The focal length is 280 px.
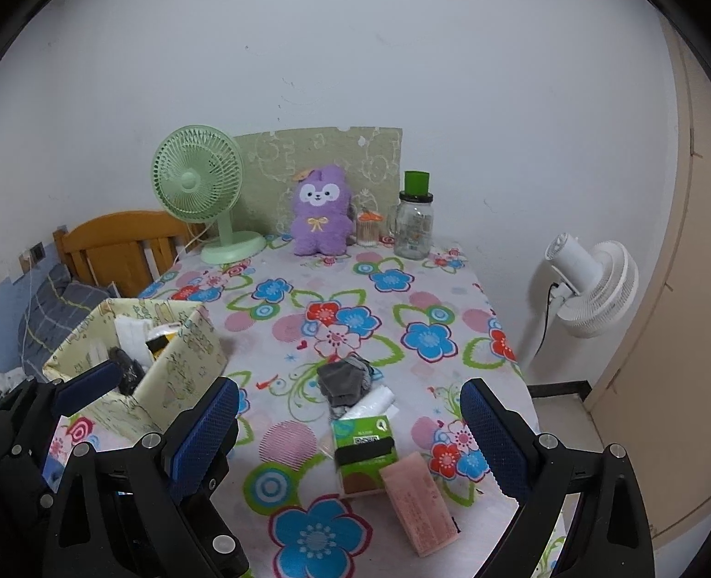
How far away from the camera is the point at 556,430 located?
2.943ft

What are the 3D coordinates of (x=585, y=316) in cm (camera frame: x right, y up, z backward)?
(56.0, -5.9, -51.9)

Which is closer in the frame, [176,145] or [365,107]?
[176,145]

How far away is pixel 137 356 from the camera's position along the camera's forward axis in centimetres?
28.4

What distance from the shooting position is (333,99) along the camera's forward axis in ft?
1.86

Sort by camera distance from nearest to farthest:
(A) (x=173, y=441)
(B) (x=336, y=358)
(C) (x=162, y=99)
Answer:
1. (A) (x=173, y=441)
2. (B) (x=336, y=358)
3. (C) (x=162, y=99)

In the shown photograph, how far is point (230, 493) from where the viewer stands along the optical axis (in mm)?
192

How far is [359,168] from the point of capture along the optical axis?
656mm

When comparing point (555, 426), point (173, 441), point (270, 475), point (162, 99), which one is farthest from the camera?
point (555, 426)

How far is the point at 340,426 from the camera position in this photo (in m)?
0.23

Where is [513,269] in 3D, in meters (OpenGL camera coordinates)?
(0.469, 0.063, -0.748)

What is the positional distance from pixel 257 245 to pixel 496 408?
65.8 cm

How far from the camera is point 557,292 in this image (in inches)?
23.70

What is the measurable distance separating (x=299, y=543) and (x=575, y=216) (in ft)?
3.12

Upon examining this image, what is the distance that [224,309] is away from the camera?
0.45 metres

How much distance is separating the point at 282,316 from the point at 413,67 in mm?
625

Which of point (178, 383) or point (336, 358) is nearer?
point (178, 383)

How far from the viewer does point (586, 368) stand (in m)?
0.95

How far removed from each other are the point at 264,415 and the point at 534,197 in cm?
79.2

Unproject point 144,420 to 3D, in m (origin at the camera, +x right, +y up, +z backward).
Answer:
(-0.181, -0.111, -0.173)

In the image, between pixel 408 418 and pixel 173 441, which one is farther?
pixel 408 418

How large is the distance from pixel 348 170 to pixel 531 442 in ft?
2.26

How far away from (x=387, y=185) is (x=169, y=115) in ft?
2.19
